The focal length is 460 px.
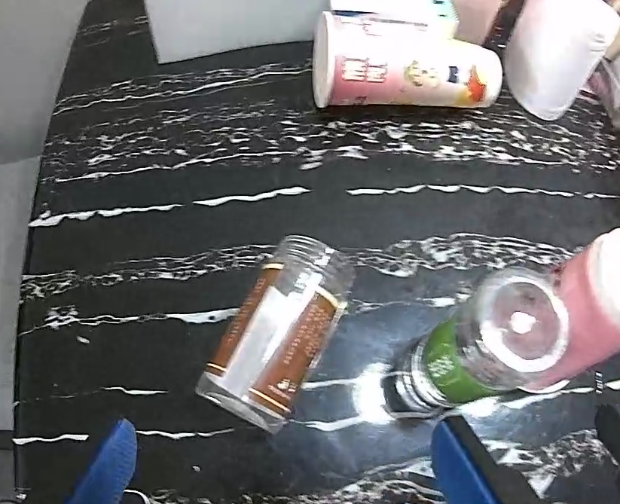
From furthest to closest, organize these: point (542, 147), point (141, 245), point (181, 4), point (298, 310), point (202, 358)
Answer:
point (542, 147), point (181, 4), point (141, 245), point (202, 358), point (298, 310)

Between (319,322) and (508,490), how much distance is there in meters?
0.205

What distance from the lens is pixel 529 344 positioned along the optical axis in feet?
0.664

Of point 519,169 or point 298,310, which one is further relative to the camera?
point 519,169

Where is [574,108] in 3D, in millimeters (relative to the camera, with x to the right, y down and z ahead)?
(301, -168, 448)

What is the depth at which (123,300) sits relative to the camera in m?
0.336

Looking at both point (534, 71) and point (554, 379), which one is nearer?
point (554, 379)

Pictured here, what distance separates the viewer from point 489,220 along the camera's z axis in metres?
0.379

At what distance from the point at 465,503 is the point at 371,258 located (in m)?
0.273

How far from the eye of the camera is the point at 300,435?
0.987ft

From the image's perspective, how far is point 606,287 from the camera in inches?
8.22

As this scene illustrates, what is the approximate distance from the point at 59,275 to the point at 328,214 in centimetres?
22.8

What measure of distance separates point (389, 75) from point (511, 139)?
0.146m

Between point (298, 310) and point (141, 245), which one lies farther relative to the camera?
point (141, 245)

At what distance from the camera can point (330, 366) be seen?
0.323 meters

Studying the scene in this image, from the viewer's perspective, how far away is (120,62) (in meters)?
0.444

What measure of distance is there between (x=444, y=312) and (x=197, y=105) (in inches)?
11.38

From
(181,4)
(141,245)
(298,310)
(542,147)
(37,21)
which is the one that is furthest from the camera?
(37,21)

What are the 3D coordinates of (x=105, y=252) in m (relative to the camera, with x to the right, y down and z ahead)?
(-0.166, -0.001, 0.352)

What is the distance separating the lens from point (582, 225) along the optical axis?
38.3 cm

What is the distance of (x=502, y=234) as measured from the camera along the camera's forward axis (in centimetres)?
37.3

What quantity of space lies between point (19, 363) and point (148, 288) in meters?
0.126

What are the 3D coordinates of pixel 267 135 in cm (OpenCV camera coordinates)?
(-3.7, -10.5, 40.4)
